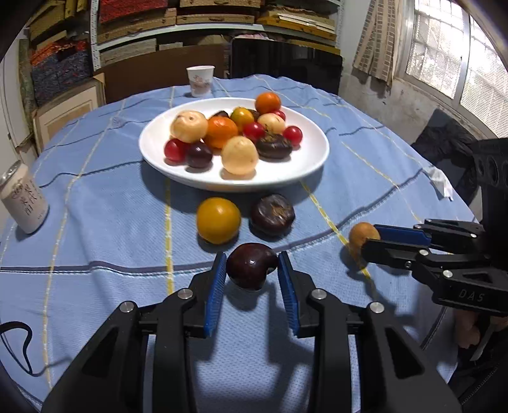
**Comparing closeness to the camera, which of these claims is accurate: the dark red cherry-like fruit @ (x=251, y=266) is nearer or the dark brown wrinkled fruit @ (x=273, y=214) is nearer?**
The dark red cherry-like fruit is nearer

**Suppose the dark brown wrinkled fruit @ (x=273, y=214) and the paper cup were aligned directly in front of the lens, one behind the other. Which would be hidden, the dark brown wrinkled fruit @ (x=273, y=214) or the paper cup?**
The paper cup

